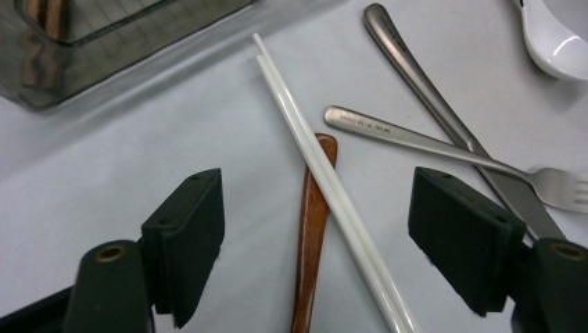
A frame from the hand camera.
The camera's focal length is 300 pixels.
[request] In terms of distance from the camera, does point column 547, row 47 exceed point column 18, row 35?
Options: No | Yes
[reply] Yes
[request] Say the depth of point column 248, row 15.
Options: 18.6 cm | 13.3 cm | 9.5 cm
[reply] 18.6 cm
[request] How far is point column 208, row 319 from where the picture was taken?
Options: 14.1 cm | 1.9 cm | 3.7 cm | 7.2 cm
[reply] 14.1 cm
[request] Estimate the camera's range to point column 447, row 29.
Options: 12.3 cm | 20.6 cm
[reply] 20.6 cm
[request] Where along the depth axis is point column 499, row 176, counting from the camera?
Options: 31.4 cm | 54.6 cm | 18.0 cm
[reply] 18.0 cm
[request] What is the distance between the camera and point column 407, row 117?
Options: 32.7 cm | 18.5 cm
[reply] 18.5 cm
